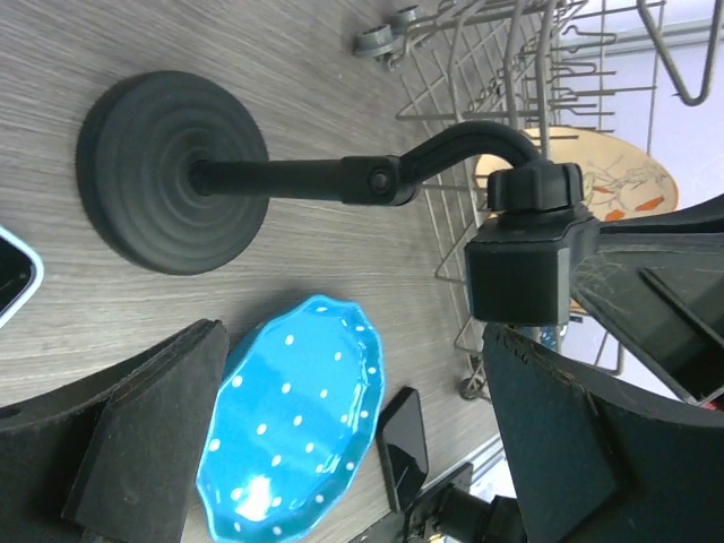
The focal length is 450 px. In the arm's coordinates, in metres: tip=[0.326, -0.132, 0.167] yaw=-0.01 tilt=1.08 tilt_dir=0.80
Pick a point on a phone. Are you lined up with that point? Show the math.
Phone: at (20, 265)
Going straight down, the gripper lands at: (132, 276)
Gap right in the picture ~ -0.052 m
Gap up in the picture ~ 0.014 m
Picture right, in the arm's axes = (cos(yaw), sin(yaw)) = (cos(-0.01), sin(-0.01)) = (1.000, -0.010)
Picture up, in the arm's axes = (-sin(yaw), cos(yaw)) = (0.010, 1.000)
Move = gap right * picture right + gap up * picture up = -0.052 * (1.000, -0.010) + 0.014 * (0.010, 1.000) = (-0.052, 0.015) m
Target = tip + move = (0.326, -0.132) + (-0.052, 0.015) = (0.274, -0.117) m
Distance to move = sqrt((-0.052)**2 + 0.015**2) = 0.054 m
Lined up (within 0.02 m)? 0.054 >= 0.02, so no
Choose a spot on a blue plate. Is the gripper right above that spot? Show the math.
Blue plate: at (290, 438)
Going straight down, the gripper lands at: (132, 276)
Gap right in the picture ~ 0.107 m
Gap up in the picture ~ -0.145 m
Picture right, in the arm's axes = (cos(yaw), sin(yaw)) = (cos(-0.01), sin(-0.01)) = (1.000, -0.010)
Picture up, in the arm's axes = (-sin(yaw), cos(yaw)) = (0.010, 1.000)
Move = gap right * picture right + gap up * picture up = 0.107 * (1.000, -0.010) + (-0.145) * (0.010, 1.000) = (0.106, -0.146) m
Target = tip + move = (0.326, -0.132) + (0.106, -0.146) = (0.432, -0.278) m
Distance to move = sqrt(0.106**2 + (-0.146)**2) = 0.180 m
Lined up (within 0.02 m)? 0.180 >= 0.02, so no
